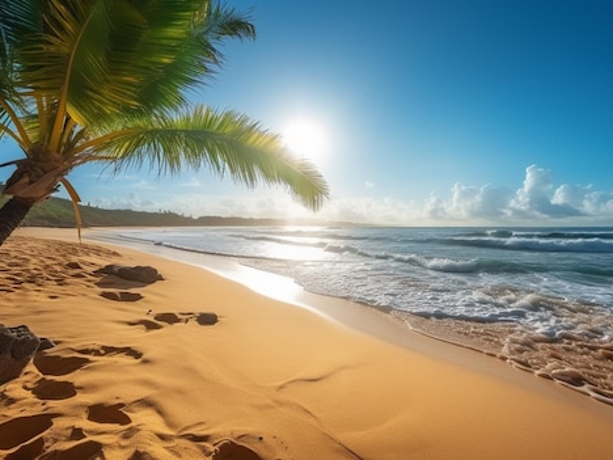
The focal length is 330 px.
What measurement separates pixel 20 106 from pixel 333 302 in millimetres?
4914

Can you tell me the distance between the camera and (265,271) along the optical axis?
30.9 feet

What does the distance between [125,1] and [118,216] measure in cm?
7519

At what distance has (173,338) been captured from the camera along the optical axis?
3.36m

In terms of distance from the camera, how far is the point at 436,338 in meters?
4.04

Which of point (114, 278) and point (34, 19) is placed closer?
point (34, 19)

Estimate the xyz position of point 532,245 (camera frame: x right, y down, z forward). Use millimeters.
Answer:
(15297, 1092, 21024)

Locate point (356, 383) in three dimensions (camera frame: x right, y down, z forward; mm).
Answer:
(421, 1240, 2636)

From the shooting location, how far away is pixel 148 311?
435 centimetres

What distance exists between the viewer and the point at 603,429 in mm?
2154

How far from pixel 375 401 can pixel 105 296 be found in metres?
4.22

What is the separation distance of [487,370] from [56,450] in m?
3.30

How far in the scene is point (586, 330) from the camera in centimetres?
430

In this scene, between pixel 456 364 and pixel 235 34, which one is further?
pixel 235 34

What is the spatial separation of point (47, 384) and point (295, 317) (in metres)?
2.79

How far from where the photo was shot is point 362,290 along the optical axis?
689cm

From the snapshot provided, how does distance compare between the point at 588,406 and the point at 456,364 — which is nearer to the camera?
the point at 588,406

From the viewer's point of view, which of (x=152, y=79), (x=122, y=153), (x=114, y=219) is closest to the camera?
(x=152, y=79)

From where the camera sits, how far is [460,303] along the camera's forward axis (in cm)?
577

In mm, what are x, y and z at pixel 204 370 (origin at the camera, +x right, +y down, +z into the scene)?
(-782, 1109, 2678)

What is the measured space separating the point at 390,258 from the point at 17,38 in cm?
1193

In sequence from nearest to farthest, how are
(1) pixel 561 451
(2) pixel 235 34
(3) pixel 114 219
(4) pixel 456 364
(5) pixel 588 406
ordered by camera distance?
1. (1) pixel 561 451
2. (5) pixel 588 406
3. (4) pixel 456 364
4. (2) pixel 235 34
5. (3) pixel 114 219

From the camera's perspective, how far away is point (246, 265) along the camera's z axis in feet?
35.5
